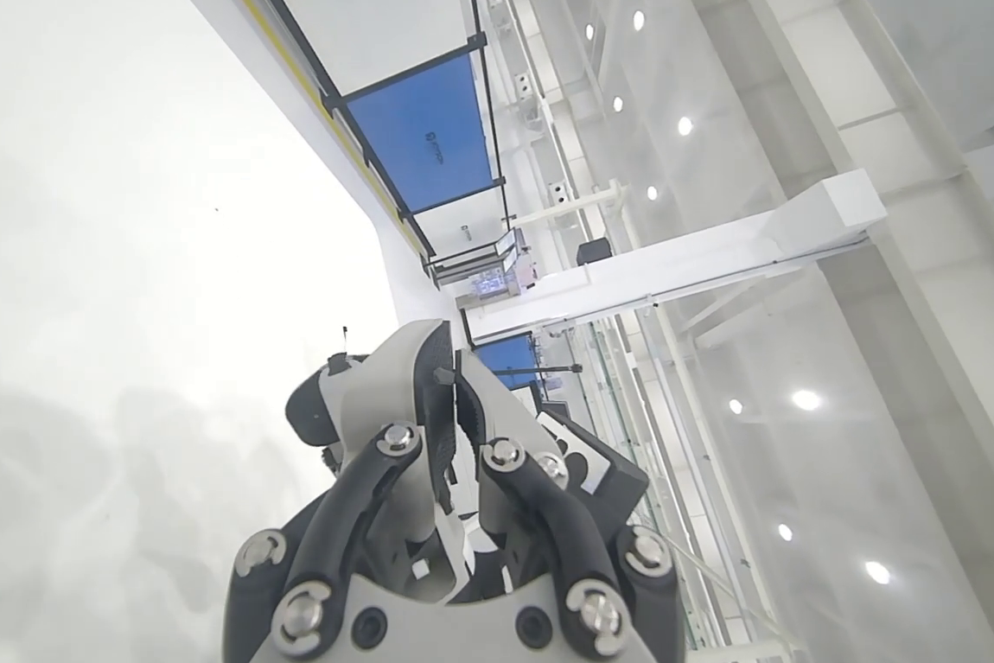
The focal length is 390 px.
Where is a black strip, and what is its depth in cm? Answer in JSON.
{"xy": [475, 41], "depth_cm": 209.5}
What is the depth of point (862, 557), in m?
2.730
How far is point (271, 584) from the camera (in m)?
0.070
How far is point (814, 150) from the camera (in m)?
2.526
